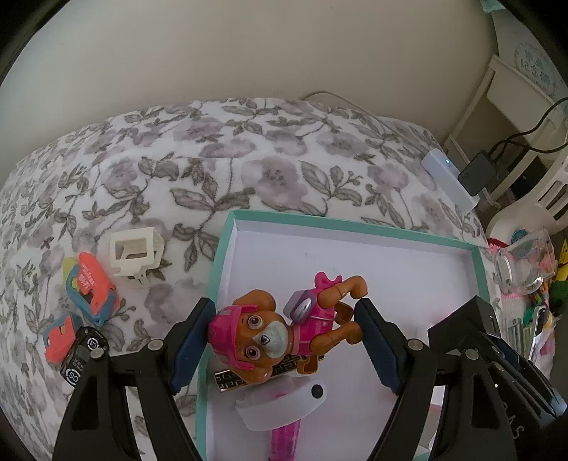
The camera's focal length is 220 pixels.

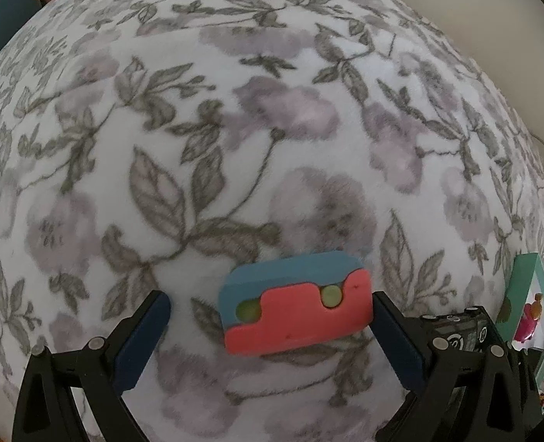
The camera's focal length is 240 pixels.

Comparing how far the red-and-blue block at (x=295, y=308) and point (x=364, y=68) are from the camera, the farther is point (x=364, y=68).
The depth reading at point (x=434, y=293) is 10 centimetres.
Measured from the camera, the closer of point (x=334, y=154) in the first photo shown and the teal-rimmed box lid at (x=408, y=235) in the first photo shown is the teal-rimmed box lid at (x=408, y=235) in the first photo shown.
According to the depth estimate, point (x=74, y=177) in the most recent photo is 9 centimetres from the camera.
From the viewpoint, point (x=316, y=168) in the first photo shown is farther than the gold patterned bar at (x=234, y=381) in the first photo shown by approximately 12 centimetres.
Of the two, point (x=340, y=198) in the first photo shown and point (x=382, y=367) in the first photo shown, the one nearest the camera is point (x=382, y=367) in the first photo shown.
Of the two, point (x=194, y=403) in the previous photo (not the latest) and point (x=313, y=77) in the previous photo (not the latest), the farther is point (x=313, y=77) in the previous photo (not the latest).
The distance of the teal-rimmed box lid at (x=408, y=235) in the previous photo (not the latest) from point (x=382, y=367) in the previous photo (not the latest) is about 16 centimetres.
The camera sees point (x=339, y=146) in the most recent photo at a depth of 11 centimetres.
